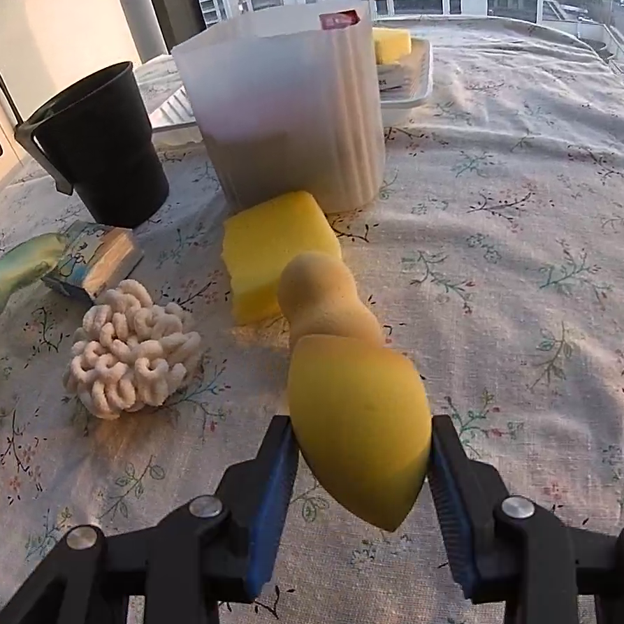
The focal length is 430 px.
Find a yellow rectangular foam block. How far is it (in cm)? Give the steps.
Location: (282, 247)
Opposite edges: (228, 277), (334, 233)
Span in pixels = sqrt((334 - 228)^2 + (277 - 233)^2) = 115 px
True span ≈ 5.9 cm
Depth = focal length * true span / span in pixels = 430 * 5.9 / 115 = 22.1 cm
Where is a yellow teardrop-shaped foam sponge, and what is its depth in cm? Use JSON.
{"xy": [359, 428], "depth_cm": 9.9}
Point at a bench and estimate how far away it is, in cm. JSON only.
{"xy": [569, 254], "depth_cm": 22.6}
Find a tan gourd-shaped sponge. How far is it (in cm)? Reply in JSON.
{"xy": [324, 295], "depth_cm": 17.6}
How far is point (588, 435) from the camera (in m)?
0.162
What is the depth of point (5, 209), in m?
0.377
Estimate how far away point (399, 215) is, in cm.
25.8
